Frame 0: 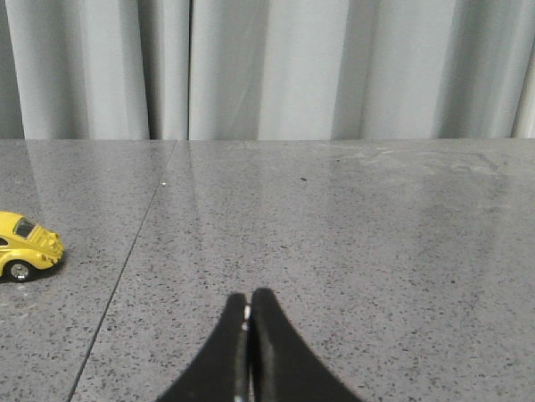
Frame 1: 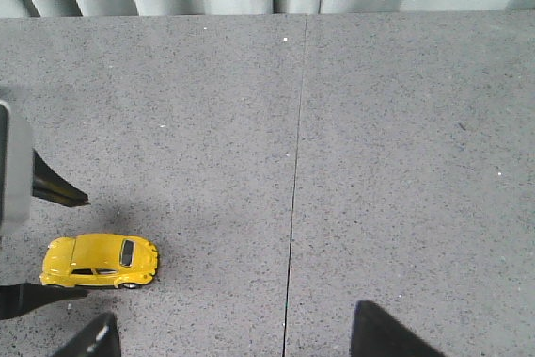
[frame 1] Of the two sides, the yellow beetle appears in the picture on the left.
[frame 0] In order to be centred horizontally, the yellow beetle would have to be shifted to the right.
